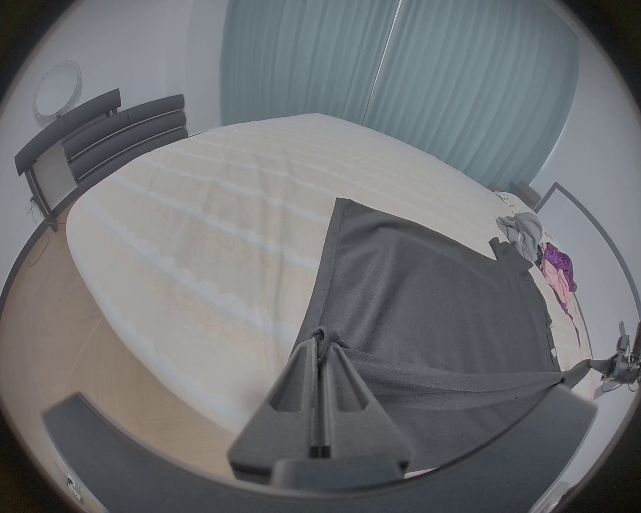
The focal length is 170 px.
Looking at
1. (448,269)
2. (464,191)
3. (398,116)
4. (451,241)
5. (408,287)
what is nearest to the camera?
(408,287)

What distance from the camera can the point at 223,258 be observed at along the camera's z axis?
0.542 ft

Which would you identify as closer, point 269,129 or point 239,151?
point 239,151

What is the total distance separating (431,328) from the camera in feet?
0.495

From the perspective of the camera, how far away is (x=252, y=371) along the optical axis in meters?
0.111

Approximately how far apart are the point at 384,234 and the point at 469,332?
16.8cm

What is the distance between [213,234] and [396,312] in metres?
0.217

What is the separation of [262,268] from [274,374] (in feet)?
0.319

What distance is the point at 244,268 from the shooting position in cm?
16.4

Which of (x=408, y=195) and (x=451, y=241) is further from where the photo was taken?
(x=408, y=195)

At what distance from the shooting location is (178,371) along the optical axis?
0.321 ft

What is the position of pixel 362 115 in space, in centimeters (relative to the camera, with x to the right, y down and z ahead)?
(36.2, -118.6, 118.8)

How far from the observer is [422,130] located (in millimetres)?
1096

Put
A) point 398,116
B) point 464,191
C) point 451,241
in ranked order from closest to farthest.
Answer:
1. point 451,241
2. point 464,191
3. point 398,116

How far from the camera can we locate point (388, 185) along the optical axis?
14.29 inches

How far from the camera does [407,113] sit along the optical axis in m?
1.054

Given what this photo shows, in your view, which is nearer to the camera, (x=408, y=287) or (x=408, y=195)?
(x=408, y=287)

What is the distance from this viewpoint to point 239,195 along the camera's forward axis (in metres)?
0.234

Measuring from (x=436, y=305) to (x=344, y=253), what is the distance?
12.3cm

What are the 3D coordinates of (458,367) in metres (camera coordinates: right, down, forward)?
(0.142, 0.113, 0.127)

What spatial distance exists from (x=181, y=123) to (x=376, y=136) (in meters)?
1.891

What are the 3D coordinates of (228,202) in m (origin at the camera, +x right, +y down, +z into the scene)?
(-0.127, -0.075, 0.220)

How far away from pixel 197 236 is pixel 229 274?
0.227ft
